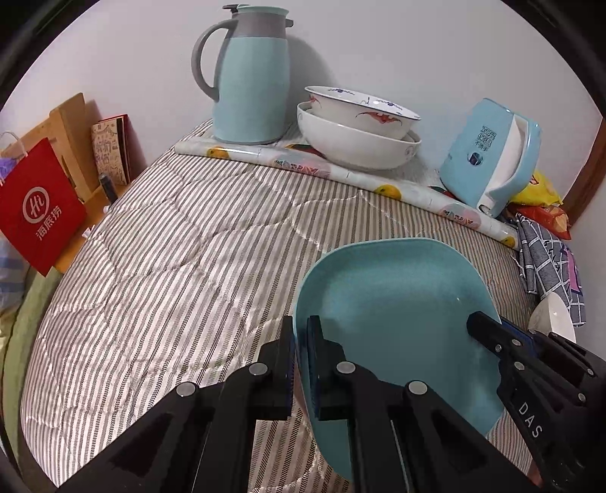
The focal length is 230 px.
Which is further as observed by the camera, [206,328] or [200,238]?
[200,238]

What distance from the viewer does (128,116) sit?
0.413 metres

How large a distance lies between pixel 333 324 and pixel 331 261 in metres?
0.039

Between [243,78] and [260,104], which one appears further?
[260,104]

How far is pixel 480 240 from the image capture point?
28.9cm

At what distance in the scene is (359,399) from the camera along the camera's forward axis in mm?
64

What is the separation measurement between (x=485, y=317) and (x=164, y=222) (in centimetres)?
31.9

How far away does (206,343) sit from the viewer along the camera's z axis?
0.560 feet

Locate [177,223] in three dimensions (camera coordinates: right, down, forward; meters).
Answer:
(-0.139, -0.046, 0.238)

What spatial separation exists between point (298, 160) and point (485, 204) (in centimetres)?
31.1

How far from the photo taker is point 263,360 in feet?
0.290

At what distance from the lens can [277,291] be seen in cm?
20.6

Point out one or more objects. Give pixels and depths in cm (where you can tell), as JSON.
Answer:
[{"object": "striped quilted bed cover", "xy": [181, 265], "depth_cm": 20.8}, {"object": "light-blue electric kettle", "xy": [488, 159]}]

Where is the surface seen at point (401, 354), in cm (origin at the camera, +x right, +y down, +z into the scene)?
(6.9, 6.1, 13.8)

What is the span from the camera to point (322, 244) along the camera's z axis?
0.242 meters

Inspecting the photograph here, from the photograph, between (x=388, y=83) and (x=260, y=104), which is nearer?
(x=260, y=104)

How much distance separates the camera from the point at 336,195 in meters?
0.290

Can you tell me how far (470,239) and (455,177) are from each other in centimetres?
11.4
